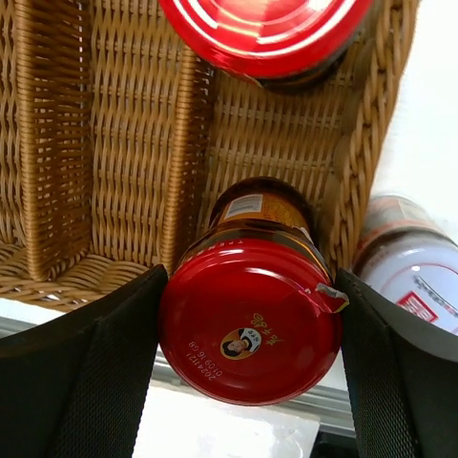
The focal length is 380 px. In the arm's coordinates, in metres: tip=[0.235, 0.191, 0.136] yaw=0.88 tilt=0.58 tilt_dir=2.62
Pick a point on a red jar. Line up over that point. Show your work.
Red jar: pixel (251, 336)
Going straight down, the gripper lands at: (251, 276)
Gap right in the picture ≈ 0.006 m
Gap up in the picture ≈ -0.001 m
Picture right, in the arm's axes = (cos(yaw), sin(yaw)) = (cos(0.88), sin(0.88)) = (0.637, 0.771)
Picture up, in the arm's axes = (-sin(yaw), cos(yaw)) = (-0.771, 0.637)
Move = gap right × picture right + gap up × picture up = 0.006 × (0.637, 0.771) + (-0.001) × (-0.771, 0.637) = (0.005, 0.004) m
New position = tip + move = (0.235, 0.191) + (0.005, 0.004) = (0.240, 0.195) m
Distance to move = √(0.005² + 0.004²) = 0.006 m
Lined up to begin with (within 0.02 m)? 0.006 < 0.02, so yes
